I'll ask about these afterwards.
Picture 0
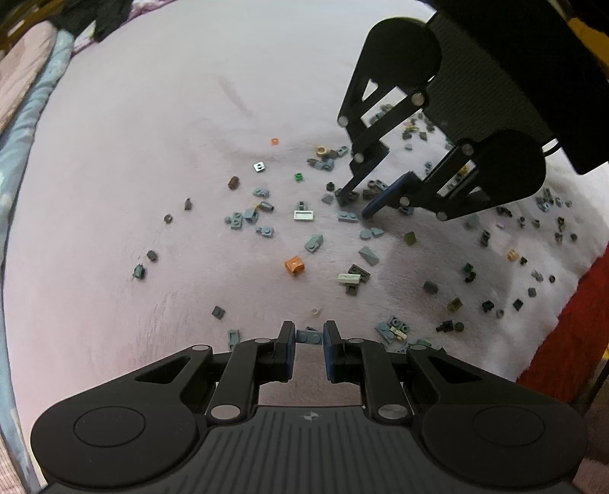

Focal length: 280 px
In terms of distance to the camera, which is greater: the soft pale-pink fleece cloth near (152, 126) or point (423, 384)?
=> The soft pale-pink fleece cloth near (152, 126)
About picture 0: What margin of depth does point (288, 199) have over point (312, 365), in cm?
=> ~6.0 cm
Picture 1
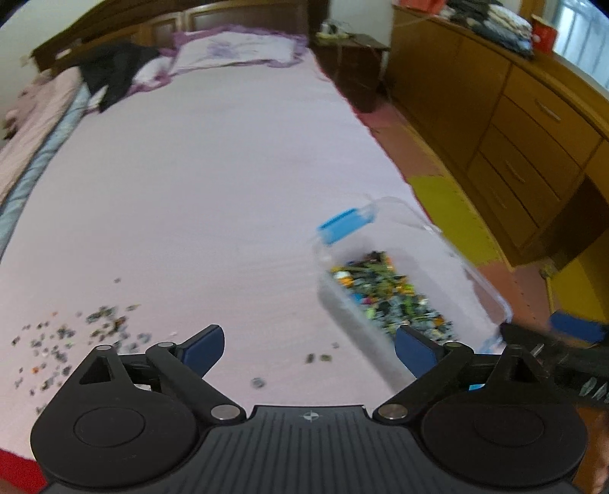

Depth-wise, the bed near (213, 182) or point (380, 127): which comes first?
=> The bed near (213, 182)
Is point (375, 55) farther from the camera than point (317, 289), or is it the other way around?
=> Point (375, 55)
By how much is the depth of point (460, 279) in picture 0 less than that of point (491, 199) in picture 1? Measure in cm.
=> 97.8 cm
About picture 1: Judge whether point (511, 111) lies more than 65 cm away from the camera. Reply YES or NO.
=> YES
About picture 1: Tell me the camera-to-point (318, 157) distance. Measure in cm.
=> ~74.2 cm
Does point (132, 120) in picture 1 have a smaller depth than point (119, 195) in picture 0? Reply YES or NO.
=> NO
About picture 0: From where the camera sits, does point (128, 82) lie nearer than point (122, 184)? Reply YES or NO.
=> NO
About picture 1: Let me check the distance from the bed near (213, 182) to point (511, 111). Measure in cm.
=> ~125.7 cm
